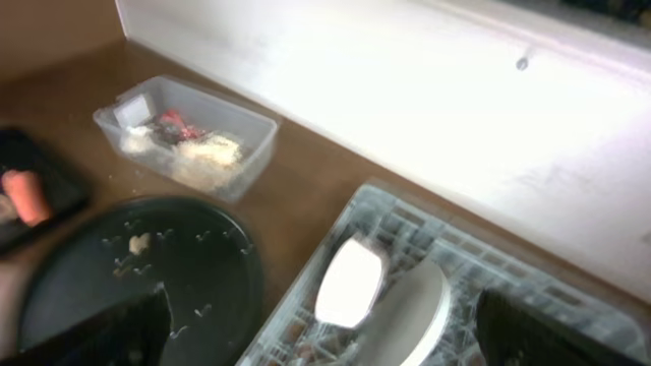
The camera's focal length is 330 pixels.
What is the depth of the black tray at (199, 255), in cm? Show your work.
Physical span ≈ 34.3 cm
Edge pixels: (43, 265), (261, 291)
Span in the image = sqrt((261 - 43)^2 + (291 - 265)^2) = 220 px
Depth = focal length * physical span / span in the image = 330 * 34.3 / 220 = 51.4 cm
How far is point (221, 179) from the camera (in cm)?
58.2
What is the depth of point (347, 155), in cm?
81.0
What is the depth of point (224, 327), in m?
0.495
